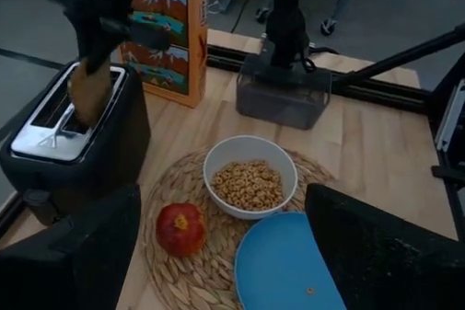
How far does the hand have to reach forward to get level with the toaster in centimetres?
roughly 23.8 cm
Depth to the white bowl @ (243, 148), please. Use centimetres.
roughly 54.6 cm
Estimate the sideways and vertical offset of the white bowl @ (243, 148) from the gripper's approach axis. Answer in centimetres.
right by 6.4 cm / down by 13.3 cm
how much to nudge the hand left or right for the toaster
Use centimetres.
left by 17.5 cm
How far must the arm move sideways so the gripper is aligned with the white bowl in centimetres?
right by 6.4 cm
